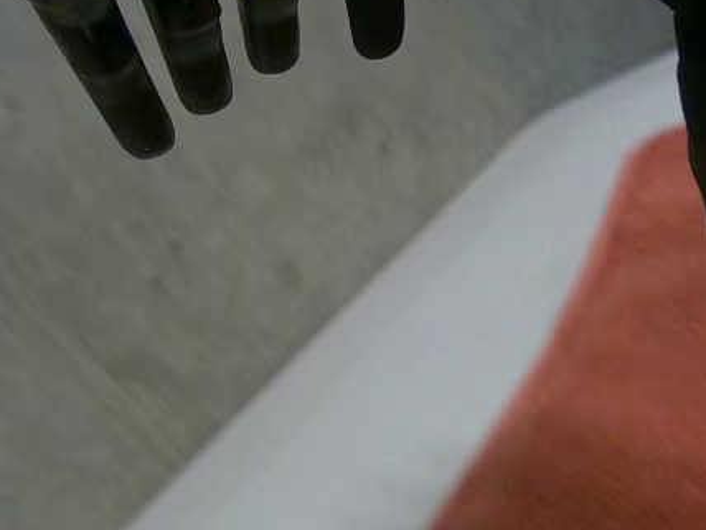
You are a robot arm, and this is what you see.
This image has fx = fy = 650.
**Of pixel 320,372 and pixel 343,430, is the latter farther from the camera?**
no

**Looking at this photo, what's the depth of pixel 251,331?**
26.5 inches

**Is pixel 254,203 nearer the camera than pixel 451,103, or is it the reverse?**
pixel 254,203

**Where along the depth axis is pixel 111,152, counting from the camera?**
25.1 inches

**For this image, determine the depth of pixel 147,517.**
22.5 inches

**Tell me the distance between pixel 343,430 and pixel 147,517.**
9.6 inches

**Pixel 251,331 is how far from pixel 320,372?**
4.8 inches

